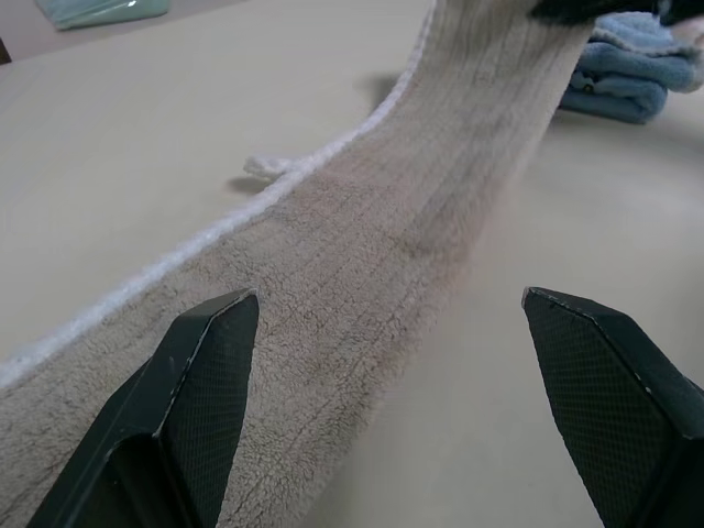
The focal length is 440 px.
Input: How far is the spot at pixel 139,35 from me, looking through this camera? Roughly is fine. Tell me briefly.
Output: 0.41 metres from the camera.
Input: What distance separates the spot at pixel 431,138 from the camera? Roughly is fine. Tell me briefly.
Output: About 0.25 metres.
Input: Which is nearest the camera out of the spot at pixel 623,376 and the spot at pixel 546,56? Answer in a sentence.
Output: I'd say the spot at pixel 623,376.
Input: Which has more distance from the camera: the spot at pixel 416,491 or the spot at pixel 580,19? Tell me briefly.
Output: The spot at pixel 580,19.
